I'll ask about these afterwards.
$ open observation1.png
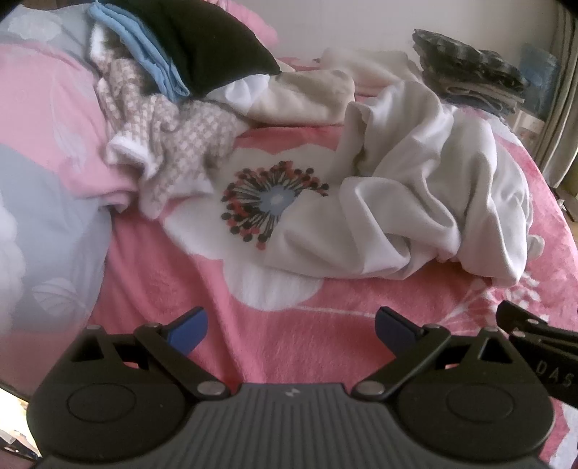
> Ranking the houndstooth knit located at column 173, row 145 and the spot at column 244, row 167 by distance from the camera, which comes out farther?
The spot at column 244, row 167 lies farther out.
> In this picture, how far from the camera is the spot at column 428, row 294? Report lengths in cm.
Roughly 23.1cm from the viewpoint.
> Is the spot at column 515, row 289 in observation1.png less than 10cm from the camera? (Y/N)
N
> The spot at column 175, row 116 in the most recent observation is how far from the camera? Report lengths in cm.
Maybe 26.0cm.
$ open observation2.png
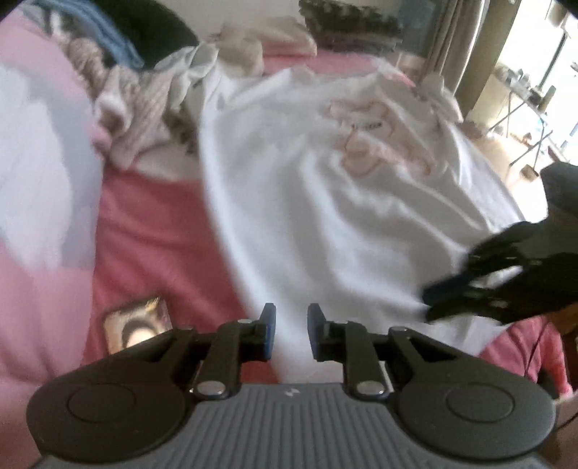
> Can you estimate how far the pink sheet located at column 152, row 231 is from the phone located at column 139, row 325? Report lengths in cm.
~10.3cm
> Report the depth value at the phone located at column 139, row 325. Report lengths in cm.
Close to 20.9cm.
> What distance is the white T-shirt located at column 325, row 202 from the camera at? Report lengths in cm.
It's roughly 30.9cm from the lens.
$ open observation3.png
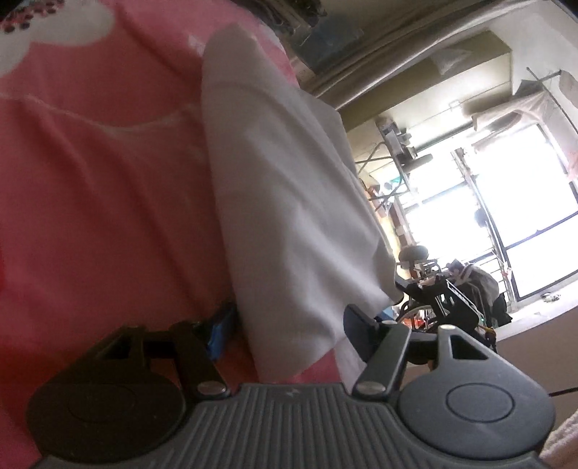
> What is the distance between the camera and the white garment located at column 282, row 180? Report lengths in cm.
About 14.7cm from the camera.
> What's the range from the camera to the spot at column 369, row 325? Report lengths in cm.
10.5cm from the camera.
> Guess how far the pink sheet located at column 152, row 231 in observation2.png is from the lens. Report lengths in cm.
26.3cm.
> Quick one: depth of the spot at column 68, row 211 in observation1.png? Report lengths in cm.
Looks like 18.2cm.
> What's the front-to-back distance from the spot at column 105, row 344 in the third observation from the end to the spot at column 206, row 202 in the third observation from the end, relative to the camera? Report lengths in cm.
By about 24.5cm.
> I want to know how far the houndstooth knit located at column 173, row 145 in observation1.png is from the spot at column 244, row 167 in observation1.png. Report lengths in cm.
The distance is about 11.1cm.
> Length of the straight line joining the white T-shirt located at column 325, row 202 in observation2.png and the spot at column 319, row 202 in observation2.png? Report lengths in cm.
Around 0.8cm.
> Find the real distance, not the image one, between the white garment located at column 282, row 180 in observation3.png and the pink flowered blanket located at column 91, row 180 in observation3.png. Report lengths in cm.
Around 10.6cm, point to point.
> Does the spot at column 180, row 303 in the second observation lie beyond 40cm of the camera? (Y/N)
N
